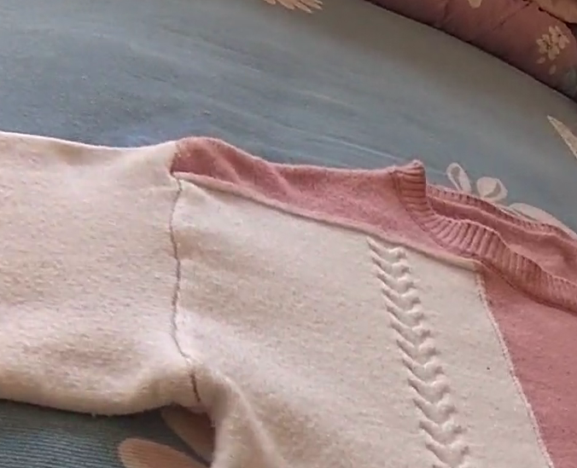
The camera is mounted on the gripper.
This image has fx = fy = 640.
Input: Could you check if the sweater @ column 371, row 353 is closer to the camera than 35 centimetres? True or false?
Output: True
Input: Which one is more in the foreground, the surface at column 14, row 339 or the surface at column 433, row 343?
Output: The surface at column 14, row 339
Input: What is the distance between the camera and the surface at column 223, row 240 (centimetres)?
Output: 27 centimetres
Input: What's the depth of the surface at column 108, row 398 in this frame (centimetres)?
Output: 19 centimetres
